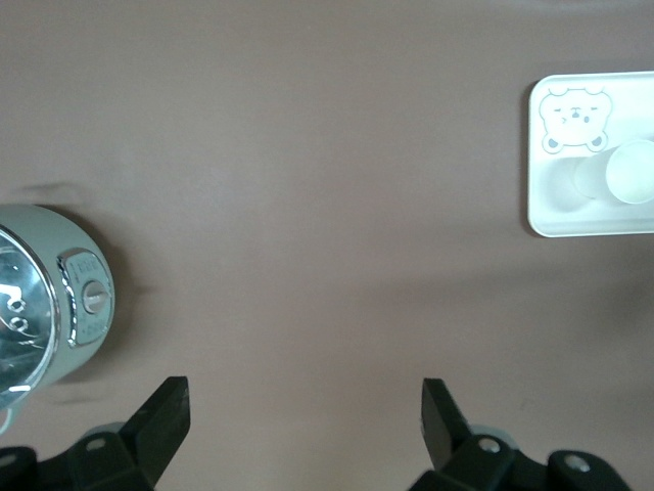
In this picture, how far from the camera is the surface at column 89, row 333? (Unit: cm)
Approximately 48.9 cm.
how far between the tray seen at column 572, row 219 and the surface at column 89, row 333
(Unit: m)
Best guess: 0.670 m.
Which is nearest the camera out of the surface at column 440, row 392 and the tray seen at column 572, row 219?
The surface at column 440, row 392 is in front.
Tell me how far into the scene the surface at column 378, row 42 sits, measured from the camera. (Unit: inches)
Its depth is about 21.2 in.
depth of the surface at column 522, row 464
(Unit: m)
Roughly 0.103 m from the viewpoint.
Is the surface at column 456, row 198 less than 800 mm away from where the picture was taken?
Yes.
